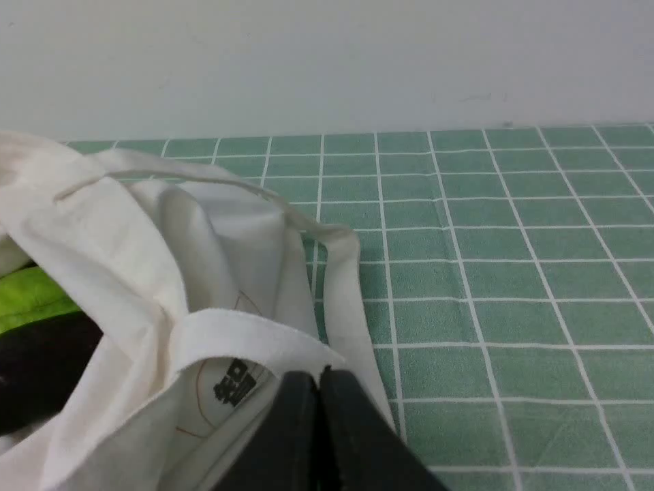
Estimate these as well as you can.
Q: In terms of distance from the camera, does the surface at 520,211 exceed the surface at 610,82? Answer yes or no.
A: no
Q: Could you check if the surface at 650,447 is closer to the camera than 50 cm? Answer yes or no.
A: yes
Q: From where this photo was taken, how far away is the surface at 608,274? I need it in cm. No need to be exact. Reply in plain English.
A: 40 cm or so.
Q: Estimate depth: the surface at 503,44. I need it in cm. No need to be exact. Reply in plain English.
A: 51 cm, roughly.
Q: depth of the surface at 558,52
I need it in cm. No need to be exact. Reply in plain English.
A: 51 cm.
